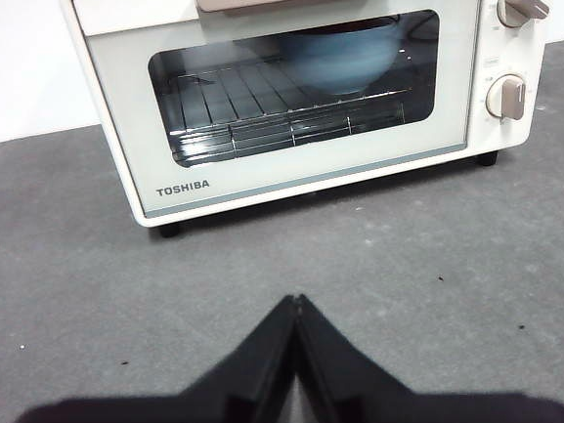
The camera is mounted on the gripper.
(1) In the actual world, the spot at x=162, y=371 is how far from the spot at x=361, y=327?
Solution: 126 mm
(2) table visible? (yes/no)
Solution: yes
(3) Give a pixel on a blue bowl, and its distance along the optical axis in millimeters. If it isn't there, say "absent".
Solution: x=341, y=58, 345 mm
(4) Give a pixel on an oven, and its distance along the optical axis in millimeters. If it isn't there, say "absent".
Solution: x=121, y=111, 329 mm
